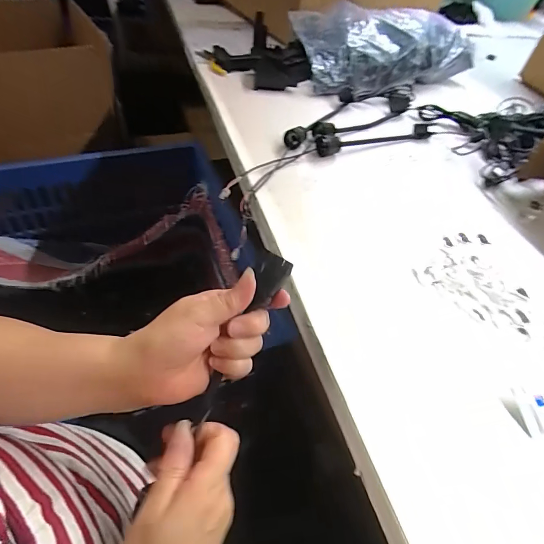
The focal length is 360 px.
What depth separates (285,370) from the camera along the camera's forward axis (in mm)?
722

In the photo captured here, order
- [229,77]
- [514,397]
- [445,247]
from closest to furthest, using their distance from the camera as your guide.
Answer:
[514,397] < [445,247] < [229,77]

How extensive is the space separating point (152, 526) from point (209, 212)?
0.700 metres

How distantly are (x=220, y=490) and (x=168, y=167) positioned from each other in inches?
32.77

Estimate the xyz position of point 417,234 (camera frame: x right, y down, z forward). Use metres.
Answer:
(0.171, -0.044, 0.428)

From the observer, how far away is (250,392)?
0.731m

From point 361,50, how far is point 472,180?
12.86 inches

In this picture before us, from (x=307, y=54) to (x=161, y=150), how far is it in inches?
17.11

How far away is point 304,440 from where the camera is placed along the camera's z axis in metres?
0.723

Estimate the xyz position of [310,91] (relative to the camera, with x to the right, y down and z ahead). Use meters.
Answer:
(0.072, -0.338, 0.665)

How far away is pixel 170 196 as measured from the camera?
998 mm

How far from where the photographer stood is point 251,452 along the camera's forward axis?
2.378 feet

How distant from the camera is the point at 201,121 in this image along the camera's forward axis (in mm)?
1214

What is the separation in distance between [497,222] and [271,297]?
351mm

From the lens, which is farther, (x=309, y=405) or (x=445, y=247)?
(x=309, y=405)

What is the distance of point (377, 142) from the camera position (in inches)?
22.29

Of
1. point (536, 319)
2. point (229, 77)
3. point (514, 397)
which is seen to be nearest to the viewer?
point (514, 397)

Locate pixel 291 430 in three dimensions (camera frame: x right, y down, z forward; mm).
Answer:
(38, 311, 730)

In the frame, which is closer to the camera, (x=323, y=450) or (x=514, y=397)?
(x=514, y=397)

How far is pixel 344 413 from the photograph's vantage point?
12.06 inches

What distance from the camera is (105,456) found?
36.1 centimetres

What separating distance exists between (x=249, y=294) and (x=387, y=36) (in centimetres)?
65.9
